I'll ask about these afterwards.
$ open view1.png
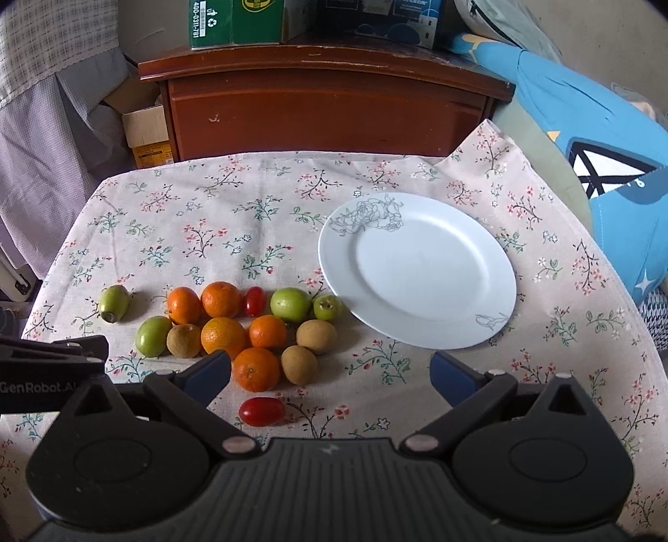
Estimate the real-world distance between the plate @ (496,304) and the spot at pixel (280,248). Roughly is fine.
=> About 219 mm.
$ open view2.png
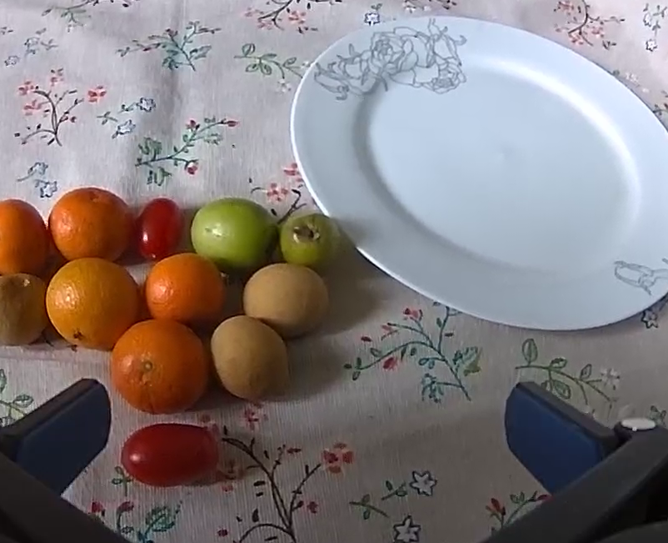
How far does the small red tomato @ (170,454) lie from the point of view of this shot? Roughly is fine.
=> About 185 mm.
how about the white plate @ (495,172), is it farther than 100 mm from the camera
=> Yes.
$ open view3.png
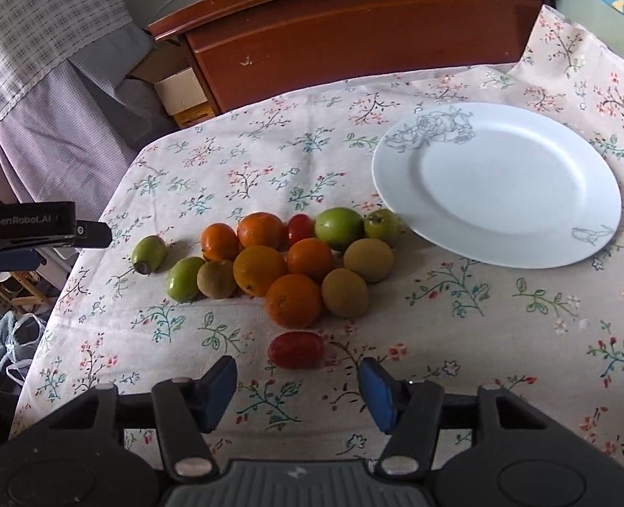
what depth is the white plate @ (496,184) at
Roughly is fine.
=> About 237 mm.
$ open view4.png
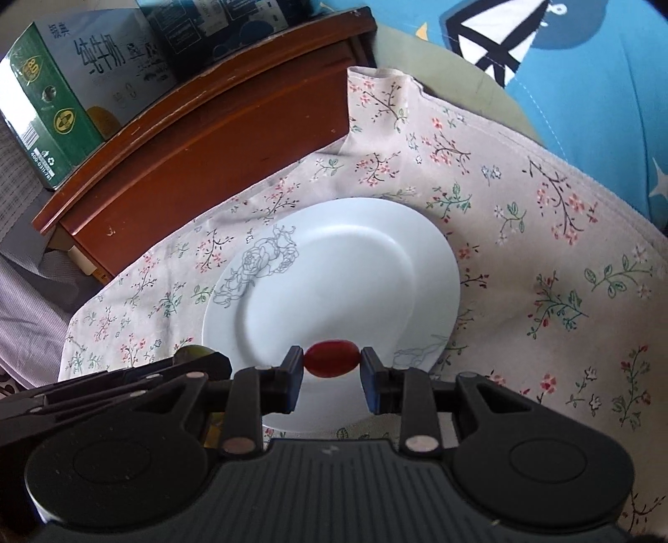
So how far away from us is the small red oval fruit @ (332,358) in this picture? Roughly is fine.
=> About 135 mm.
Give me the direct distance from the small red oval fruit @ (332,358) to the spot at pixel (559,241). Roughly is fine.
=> About 148 mm.
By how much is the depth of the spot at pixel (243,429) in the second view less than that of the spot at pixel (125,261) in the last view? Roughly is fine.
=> 170 mm.
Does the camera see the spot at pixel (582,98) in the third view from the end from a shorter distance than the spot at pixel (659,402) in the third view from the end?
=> No.
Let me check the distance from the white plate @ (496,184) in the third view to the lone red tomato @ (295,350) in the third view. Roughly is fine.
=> About 191 mm.
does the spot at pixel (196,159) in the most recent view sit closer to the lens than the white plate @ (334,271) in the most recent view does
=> No.
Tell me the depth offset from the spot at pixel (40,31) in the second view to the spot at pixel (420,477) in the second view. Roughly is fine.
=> About -119 mm.
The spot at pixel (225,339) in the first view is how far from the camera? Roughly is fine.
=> About 211 mm.
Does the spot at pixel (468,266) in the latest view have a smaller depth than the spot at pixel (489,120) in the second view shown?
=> Yes.
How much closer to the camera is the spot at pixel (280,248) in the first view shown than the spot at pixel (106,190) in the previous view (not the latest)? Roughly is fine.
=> 276 mm.
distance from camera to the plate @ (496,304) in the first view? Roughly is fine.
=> About 266 mm.
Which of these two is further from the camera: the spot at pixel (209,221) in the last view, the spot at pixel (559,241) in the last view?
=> The spot at pixel (209,221) in the last view.
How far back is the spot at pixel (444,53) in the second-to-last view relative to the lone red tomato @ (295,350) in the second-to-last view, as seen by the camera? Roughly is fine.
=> About 166 mm.
